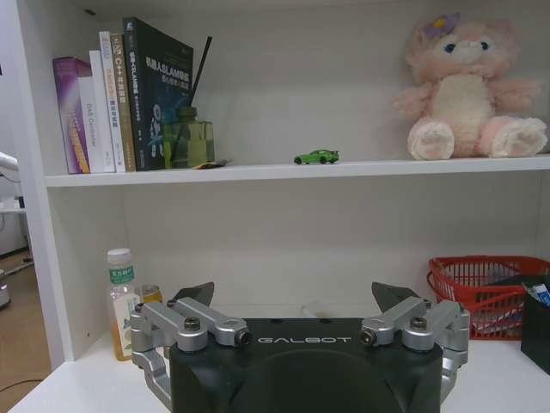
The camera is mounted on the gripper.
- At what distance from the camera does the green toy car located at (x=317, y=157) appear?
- roughly 587 mm
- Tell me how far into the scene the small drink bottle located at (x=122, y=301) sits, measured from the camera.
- roughly 605 mm
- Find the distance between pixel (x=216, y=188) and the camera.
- roughly 793 mm
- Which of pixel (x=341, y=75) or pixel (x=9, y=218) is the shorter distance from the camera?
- pixel (x=341, y=75)
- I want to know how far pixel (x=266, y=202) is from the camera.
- roughly 790 mm
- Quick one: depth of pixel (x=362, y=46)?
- roughly 716 mm
